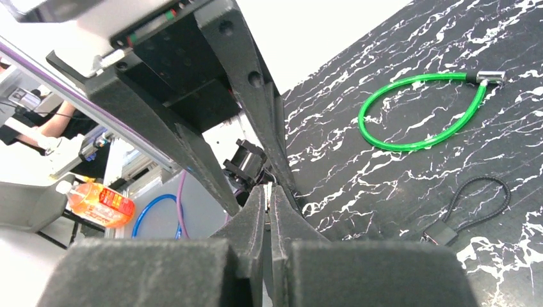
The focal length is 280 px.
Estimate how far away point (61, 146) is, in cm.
118.7
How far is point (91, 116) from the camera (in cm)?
66.8
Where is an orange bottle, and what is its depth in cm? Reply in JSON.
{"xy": [97, 203], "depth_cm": 74.1}
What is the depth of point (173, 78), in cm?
17.0
